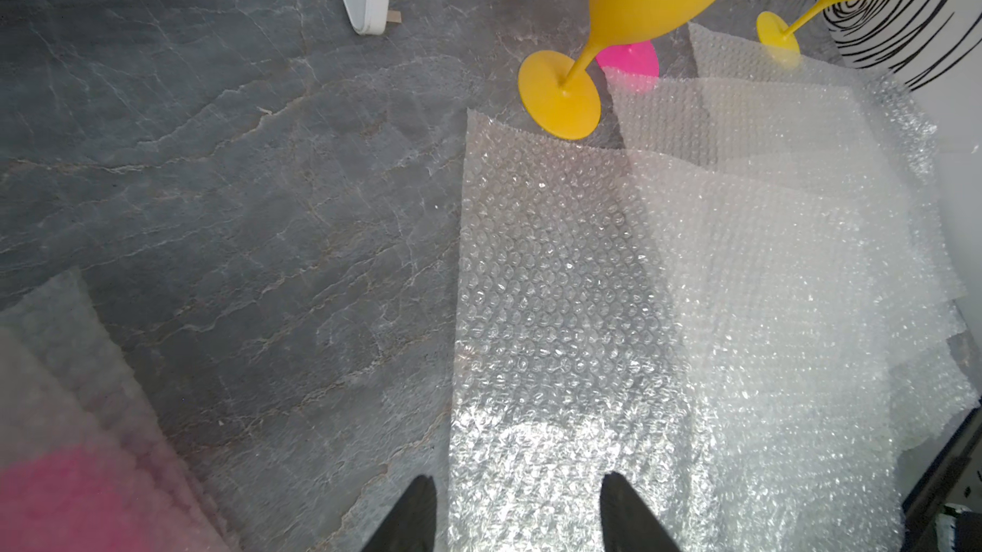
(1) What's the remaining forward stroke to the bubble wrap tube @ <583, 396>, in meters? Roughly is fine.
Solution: 0.12
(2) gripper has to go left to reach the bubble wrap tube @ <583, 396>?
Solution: No
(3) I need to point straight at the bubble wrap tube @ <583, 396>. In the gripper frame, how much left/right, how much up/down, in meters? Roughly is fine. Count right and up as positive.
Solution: 0.04, -0.08
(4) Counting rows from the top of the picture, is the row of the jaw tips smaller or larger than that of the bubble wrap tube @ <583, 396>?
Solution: Larger
